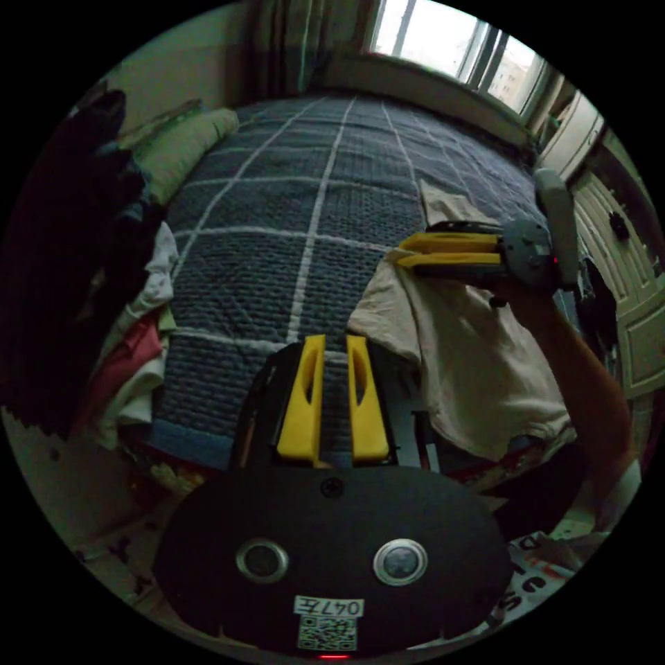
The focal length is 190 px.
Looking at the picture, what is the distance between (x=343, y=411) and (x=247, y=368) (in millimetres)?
138

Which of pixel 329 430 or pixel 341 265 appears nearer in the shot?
pixel 329 430

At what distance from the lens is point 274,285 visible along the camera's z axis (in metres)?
0.282

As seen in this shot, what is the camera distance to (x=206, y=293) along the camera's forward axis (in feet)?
0.872

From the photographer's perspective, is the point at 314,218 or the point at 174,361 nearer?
the point at 174,361

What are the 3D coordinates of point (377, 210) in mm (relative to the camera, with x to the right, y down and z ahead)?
(87, -271, 358)

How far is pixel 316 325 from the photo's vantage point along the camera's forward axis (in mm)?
271

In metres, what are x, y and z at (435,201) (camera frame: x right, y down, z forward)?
(0.258, -0.357, 0.394)

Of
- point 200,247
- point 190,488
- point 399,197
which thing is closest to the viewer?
point 190,488

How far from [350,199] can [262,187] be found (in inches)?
8.11

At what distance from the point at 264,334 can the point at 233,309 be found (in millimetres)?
66

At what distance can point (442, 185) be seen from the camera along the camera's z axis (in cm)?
44.3

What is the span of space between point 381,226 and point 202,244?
0.348 meters

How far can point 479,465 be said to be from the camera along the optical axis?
239mm

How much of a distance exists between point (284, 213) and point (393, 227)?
0.219 meters

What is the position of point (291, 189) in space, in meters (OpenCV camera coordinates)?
(-0.100, -0.332, 0.354)

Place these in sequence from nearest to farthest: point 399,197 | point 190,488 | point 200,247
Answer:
point 190,488, point 200,247, point 399,197

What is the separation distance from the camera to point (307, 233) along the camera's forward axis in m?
0.319

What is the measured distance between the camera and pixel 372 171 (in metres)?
0.406

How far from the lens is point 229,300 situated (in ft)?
0.877

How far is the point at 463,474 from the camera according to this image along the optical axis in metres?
0.237

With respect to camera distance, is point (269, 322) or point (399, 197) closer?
point (269, 322)

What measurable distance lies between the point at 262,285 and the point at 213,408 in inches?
7.48
